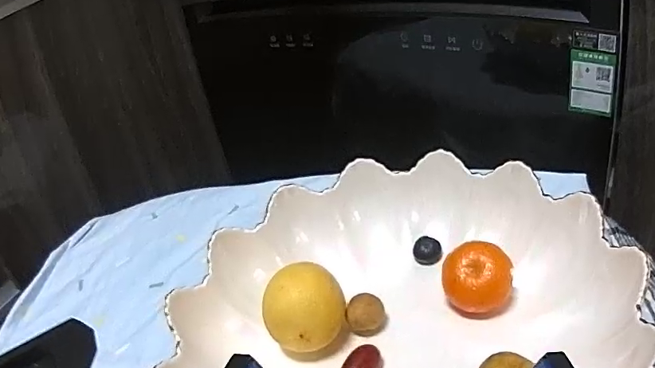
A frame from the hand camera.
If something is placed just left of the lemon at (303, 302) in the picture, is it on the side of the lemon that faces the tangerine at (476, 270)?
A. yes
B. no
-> B
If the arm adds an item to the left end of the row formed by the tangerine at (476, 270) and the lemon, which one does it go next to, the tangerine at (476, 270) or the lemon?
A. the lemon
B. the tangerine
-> A
